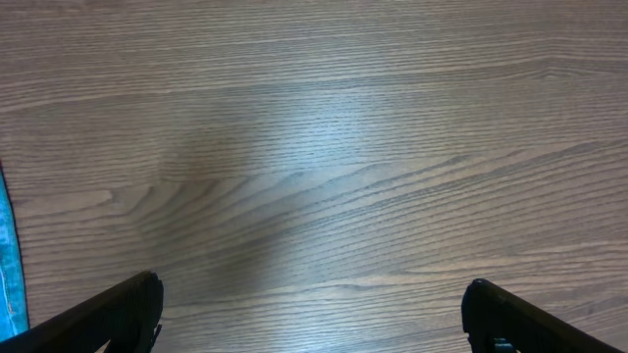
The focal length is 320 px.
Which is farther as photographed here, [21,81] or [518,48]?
[518,48]

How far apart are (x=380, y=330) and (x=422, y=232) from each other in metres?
0.118

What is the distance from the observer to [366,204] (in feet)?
1.126

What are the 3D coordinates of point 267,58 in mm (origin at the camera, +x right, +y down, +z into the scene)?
(-49, -121, 324)

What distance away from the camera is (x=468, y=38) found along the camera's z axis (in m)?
0.352

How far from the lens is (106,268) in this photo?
0.310 m

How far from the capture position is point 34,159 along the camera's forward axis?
29.8cm

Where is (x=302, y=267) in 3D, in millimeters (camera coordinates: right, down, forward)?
(-14, 95, 336)

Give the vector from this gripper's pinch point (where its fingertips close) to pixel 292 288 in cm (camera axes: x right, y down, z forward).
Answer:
(-2.3, 8.4, 24.1)

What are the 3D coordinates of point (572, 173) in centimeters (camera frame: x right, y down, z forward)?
(30.6, -0.5, 37.6)

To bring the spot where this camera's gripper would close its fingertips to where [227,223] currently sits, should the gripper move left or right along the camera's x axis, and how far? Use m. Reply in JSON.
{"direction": "left", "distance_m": 0.089}

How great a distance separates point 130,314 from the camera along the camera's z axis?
7.9 centimetres

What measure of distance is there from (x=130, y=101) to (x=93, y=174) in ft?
0.258

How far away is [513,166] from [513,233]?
79mm

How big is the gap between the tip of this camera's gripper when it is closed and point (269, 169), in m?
0.241

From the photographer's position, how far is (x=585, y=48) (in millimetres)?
372

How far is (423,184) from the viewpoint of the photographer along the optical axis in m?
0.351

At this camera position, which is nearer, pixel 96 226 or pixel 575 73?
pixel 96 226

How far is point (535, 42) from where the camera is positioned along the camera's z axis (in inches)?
14.29

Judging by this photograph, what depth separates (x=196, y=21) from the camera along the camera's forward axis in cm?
31.3

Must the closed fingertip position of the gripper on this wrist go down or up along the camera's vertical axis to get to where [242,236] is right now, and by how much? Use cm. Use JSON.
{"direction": "down", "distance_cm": 2.7}

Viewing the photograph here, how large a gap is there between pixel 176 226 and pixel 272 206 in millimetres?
97

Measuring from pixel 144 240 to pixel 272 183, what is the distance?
0.138m

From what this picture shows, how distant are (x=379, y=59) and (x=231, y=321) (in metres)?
0.316
